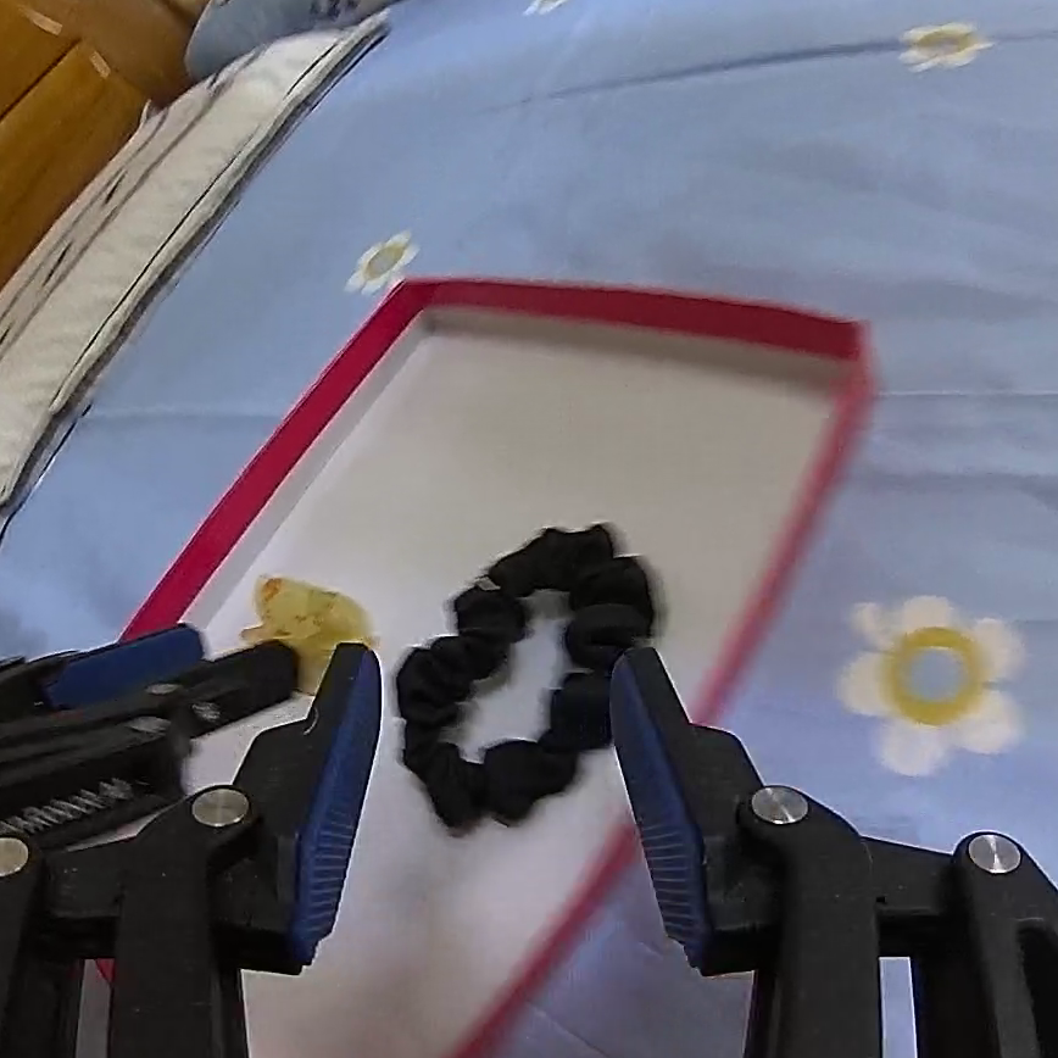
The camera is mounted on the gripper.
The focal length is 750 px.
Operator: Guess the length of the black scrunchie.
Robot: 0.082 m
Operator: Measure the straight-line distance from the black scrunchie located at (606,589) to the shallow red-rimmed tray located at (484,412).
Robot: 0.114 m
